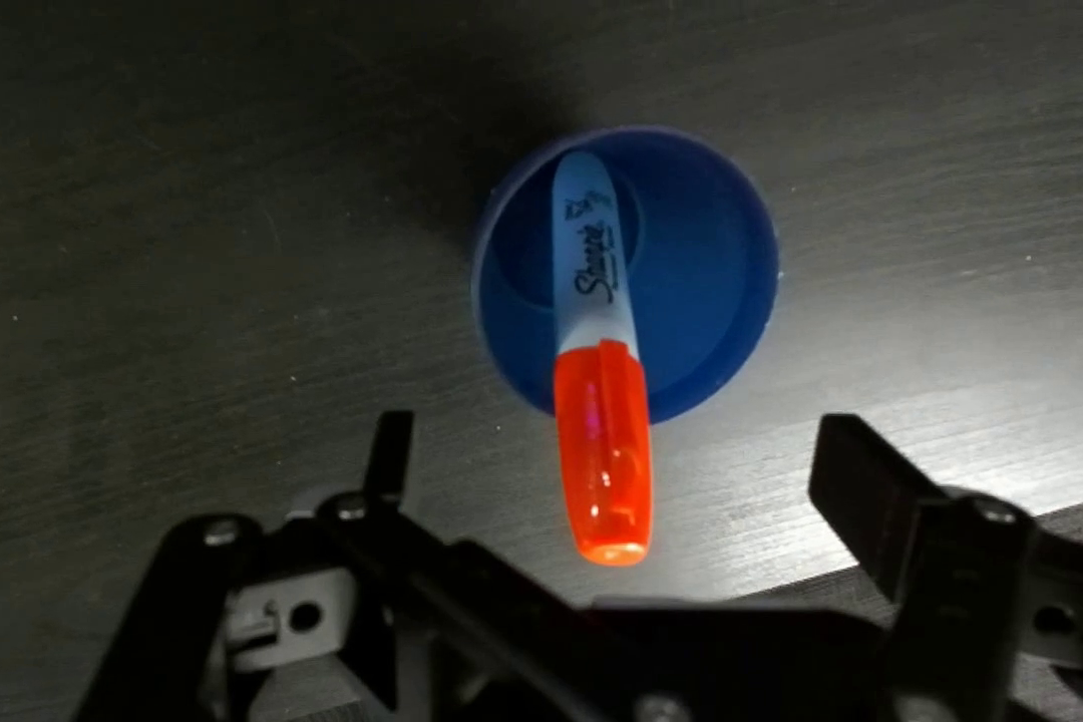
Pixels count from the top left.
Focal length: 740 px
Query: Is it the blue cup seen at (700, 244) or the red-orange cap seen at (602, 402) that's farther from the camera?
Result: the blue cup
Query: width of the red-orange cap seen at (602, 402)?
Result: 2.0 centimeters
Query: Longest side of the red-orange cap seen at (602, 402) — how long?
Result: 5.0 centimeters
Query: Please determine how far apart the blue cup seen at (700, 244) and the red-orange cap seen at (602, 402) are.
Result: 7.1 centimeters
